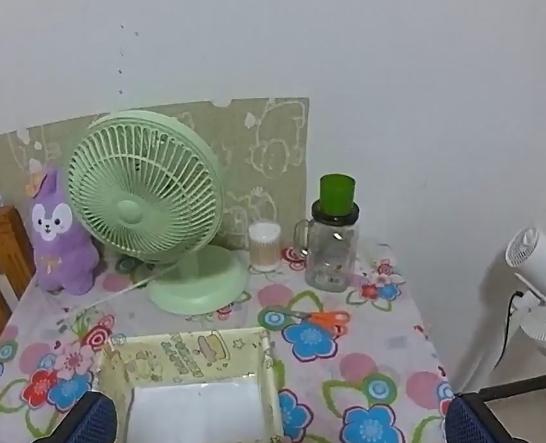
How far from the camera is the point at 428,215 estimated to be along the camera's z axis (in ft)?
2.483

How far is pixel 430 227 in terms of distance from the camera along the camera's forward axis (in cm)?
77.3

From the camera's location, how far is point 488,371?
0.797 m

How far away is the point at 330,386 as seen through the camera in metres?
0.481

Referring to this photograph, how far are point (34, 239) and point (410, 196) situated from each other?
2.308ft

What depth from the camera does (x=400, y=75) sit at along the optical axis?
2.010 feet

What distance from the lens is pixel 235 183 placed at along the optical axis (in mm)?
700

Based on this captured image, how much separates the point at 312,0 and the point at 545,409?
1523mm

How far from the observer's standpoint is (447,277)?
0.843 meters

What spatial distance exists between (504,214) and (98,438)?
0.876 meters

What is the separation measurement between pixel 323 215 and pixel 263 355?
242 millimetres

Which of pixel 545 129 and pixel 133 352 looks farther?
pixel 545 129

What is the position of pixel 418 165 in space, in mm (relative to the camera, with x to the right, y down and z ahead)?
(267, -111, 700)

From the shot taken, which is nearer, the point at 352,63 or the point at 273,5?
the point at 273,5

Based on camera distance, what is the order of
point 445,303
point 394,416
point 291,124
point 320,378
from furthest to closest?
1. point 445,303
2. point 291,124
3. point 320,378
4. point 394,416

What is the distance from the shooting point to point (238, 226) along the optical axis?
0.745 meters

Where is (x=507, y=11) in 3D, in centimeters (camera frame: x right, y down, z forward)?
(40.4, -39.2, 54.4)

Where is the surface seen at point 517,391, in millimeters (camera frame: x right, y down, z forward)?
(926, 606, 1184)

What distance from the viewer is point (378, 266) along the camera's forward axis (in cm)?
70.3

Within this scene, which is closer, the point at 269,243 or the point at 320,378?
the point at 320,378

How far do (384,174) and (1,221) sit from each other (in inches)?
28.77

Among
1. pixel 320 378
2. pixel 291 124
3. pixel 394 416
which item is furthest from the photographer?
pixel 291 124

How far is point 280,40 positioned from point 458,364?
98.3 centimetres
